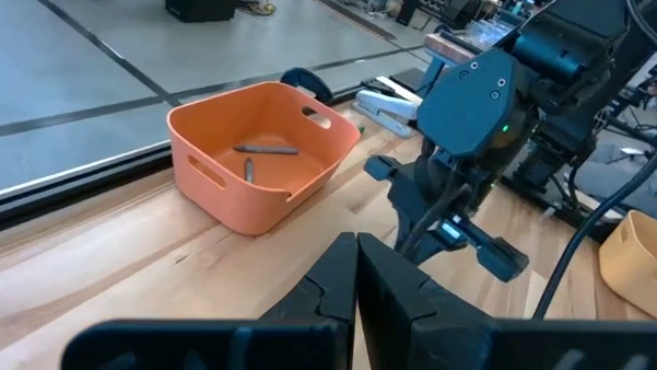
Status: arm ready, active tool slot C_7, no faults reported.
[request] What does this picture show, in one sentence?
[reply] A dark robot gripper reaches over a wooden table with plastic bins, while another robot arm stands nearby.
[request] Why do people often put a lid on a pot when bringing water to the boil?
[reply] A lid traps heat and steam, so the water boils sooner.
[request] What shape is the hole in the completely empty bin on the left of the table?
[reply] The bin on the left isn't empty, as it has two slim grey objects inside, and its handle holes are oval.
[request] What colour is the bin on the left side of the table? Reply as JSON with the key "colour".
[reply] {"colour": "orange"}
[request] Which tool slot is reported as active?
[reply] Slot C_7
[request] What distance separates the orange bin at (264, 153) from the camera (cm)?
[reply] About 46.9 cm.
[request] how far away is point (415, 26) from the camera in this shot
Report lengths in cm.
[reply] 567.1 cm.
